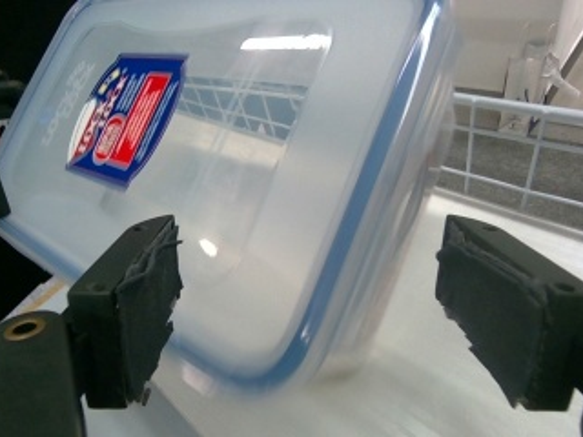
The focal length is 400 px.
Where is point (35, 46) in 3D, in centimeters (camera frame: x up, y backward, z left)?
(45.8, -101.5, 68.0)

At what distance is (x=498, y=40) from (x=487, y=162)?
42.3 centimetres

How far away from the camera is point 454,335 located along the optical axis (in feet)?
1.11

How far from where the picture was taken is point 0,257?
1.12 meters

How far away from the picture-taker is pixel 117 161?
0.20m

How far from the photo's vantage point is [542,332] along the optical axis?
0.07m

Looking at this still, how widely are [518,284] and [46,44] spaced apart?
1.28 metres

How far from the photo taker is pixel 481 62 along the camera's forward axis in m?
1.48

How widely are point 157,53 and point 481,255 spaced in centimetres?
19.1

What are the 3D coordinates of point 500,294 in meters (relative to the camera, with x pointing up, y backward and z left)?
(-0.016, -0.085, -0.044)

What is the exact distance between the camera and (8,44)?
3.183 feet

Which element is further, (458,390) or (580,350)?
(458,390)

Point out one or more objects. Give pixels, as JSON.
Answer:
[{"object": "container", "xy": [235, 182]}]

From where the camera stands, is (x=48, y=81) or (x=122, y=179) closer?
(x=122, y=179)

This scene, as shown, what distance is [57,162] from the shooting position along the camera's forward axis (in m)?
0.21

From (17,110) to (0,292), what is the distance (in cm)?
120.9

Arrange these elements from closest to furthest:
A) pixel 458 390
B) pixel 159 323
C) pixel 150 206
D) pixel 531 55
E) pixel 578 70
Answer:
1. pixel 159 323
2. pixel 150 206
3. pixel 458 390
4. pixel 531 55
5. pixel 578 70

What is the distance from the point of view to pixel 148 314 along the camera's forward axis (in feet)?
0.29
